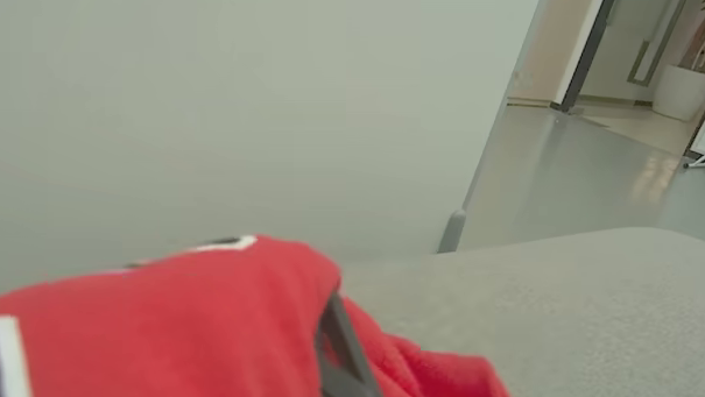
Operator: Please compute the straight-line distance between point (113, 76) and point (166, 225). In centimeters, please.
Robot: 20 cm
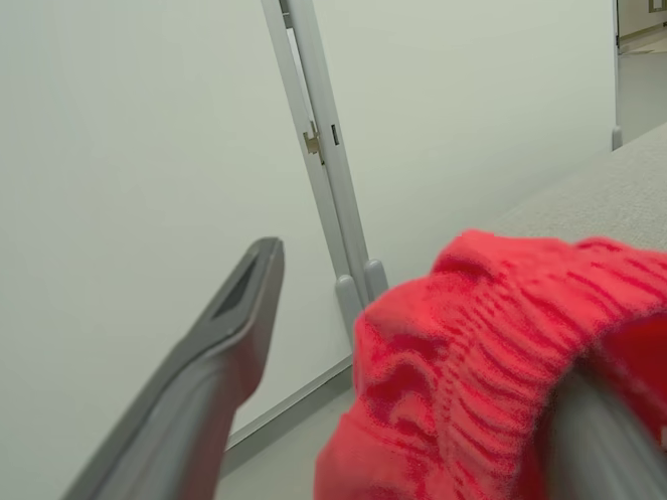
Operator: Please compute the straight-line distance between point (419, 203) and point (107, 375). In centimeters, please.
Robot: 59 cm
